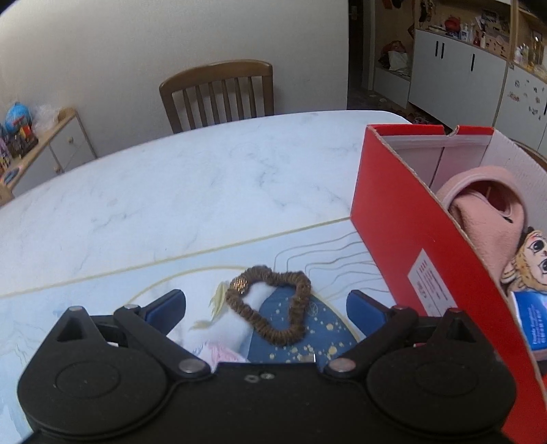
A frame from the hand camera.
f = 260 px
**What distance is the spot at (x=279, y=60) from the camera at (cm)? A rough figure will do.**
94

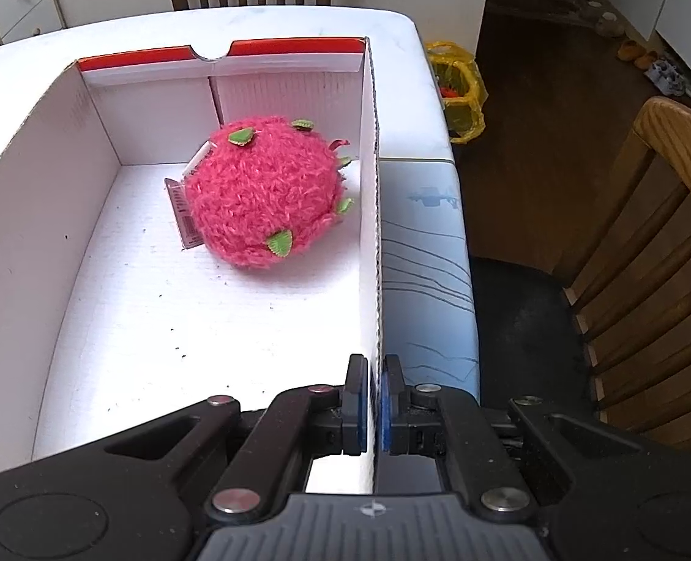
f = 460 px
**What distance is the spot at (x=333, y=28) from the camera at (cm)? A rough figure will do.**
46

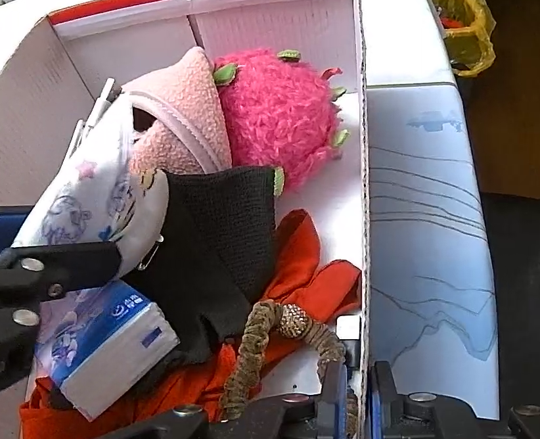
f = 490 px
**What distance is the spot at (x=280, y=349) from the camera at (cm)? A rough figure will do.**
23

